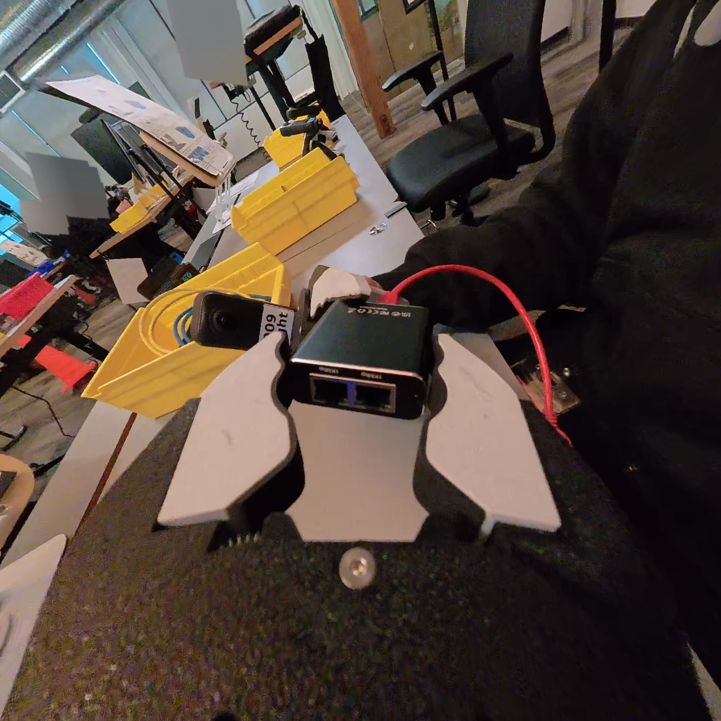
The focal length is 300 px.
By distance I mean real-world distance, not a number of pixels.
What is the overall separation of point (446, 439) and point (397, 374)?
0.032 m

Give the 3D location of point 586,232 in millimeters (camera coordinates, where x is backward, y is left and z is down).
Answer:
(-292, -218, -124)

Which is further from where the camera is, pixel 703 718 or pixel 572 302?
pixel 572 302

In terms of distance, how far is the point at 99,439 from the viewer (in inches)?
21.67

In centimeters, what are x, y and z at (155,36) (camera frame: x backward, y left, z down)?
(-490.1, 332.5, -524.8)

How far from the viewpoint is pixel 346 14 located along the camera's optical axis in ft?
8.964

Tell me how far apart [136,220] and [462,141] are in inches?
117.64

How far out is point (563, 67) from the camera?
2.506m

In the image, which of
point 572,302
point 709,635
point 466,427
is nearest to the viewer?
point 466,427

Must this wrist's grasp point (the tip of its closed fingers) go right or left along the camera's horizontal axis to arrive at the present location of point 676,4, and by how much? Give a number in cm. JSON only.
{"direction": "right", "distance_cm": 20.5}

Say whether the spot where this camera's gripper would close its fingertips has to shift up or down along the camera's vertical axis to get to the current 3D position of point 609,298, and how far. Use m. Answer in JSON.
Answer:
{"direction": "up", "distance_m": 0.042}

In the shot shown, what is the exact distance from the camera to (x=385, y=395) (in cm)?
10.8

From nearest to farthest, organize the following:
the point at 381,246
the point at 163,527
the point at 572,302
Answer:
the point at 163,527, the point at 572,302, the point at 381,246

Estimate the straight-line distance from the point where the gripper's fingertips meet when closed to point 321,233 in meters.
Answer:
0.628

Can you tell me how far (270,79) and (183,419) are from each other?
2.923m

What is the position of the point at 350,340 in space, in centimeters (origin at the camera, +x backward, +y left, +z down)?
(-11.7, 0.4, -0.8)

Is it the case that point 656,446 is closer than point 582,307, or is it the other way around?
point 656,446

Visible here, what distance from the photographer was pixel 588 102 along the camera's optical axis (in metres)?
0.266

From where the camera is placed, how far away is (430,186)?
3.379 feet

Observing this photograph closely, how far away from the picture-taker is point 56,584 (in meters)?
0.050

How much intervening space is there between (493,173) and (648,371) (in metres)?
1.096

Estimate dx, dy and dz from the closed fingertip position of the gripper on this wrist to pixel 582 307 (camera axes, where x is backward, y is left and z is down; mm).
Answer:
(-203, -254, -50)

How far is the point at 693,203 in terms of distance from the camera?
0.604 ft

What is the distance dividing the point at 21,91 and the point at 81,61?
1.042m

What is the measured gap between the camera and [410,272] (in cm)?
31.9

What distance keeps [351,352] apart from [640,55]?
0.323 metres

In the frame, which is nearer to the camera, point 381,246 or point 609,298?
point 609,298
